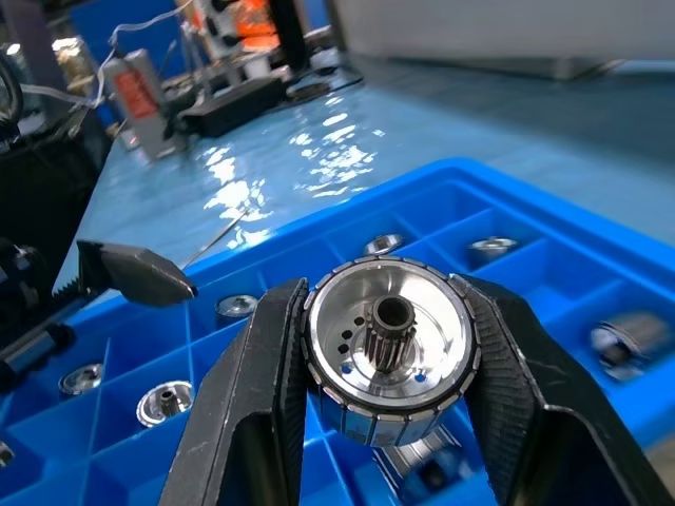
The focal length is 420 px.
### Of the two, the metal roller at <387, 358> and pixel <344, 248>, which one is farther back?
pixel <344, 248>

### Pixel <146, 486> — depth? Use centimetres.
around 19.2 centimetres

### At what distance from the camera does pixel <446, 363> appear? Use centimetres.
around 7.8 centimetres

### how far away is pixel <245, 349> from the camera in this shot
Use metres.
around 0.072 metres

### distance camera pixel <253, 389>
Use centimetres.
around 6.4 centimetres

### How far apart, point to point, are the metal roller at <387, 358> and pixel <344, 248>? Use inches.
around 8.1 inches

